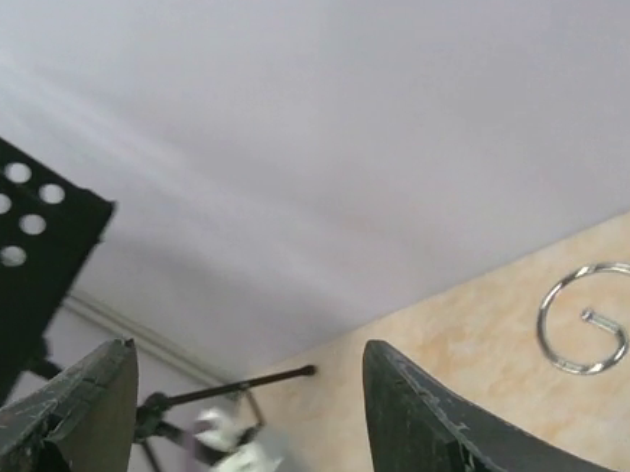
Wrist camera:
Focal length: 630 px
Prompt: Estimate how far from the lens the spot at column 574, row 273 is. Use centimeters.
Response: 74.8 centimeters

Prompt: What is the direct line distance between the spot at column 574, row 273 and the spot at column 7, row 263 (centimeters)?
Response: 63.6 centimeters

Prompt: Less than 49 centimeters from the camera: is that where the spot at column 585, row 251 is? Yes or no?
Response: no

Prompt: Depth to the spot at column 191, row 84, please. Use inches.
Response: 27.3 inches

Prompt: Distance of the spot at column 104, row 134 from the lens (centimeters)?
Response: 75.8 centimeters

